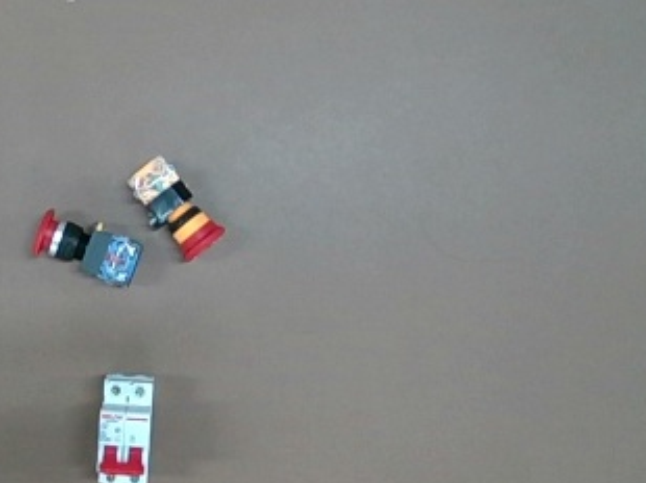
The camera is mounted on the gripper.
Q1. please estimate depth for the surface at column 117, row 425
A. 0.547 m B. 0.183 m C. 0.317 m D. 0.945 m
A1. A

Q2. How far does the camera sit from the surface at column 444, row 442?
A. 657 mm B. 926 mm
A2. A

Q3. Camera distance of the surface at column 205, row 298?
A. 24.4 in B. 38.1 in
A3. A

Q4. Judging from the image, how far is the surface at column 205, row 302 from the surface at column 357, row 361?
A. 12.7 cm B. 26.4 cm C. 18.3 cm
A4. A

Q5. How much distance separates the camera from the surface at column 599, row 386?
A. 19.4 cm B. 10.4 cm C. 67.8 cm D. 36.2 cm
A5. C

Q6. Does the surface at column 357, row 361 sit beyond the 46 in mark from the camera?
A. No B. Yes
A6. A

